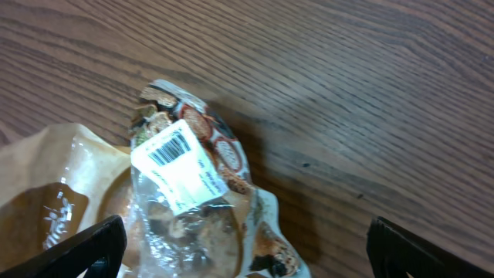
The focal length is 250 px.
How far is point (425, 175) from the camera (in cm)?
15.5
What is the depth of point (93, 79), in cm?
20.3
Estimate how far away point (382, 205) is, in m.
0.160
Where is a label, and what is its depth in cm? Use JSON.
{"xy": [170, 158], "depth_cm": 13.2}
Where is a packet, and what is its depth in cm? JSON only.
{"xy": [208, 215], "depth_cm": 13.9}
